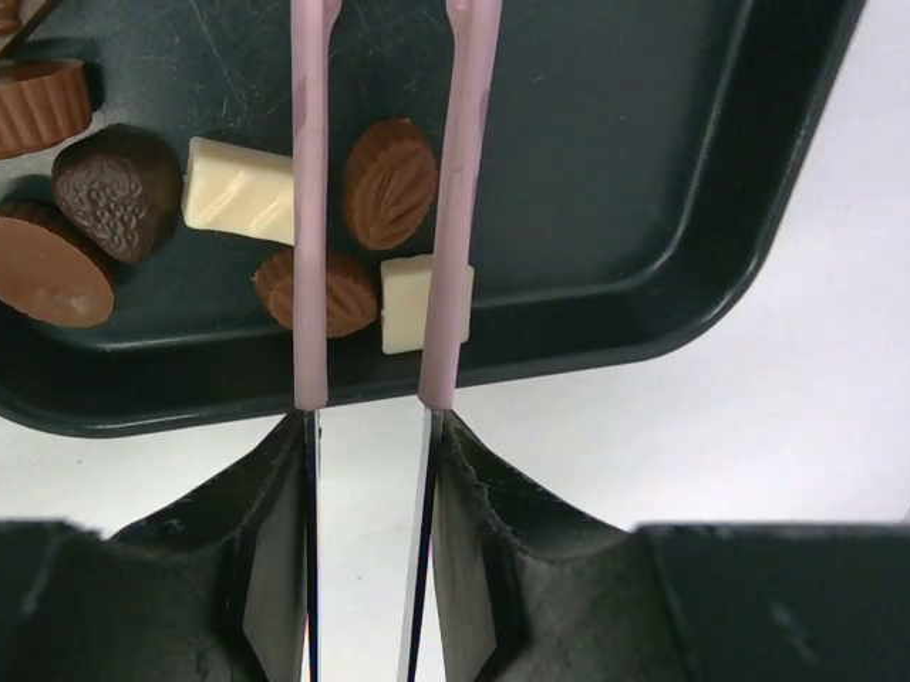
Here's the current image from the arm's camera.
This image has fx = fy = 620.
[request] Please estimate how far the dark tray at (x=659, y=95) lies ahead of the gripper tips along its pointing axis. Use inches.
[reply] 3.6 inches
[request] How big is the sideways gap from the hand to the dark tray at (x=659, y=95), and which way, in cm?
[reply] right by 8.6 centimeters
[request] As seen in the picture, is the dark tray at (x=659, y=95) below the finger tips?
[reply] no
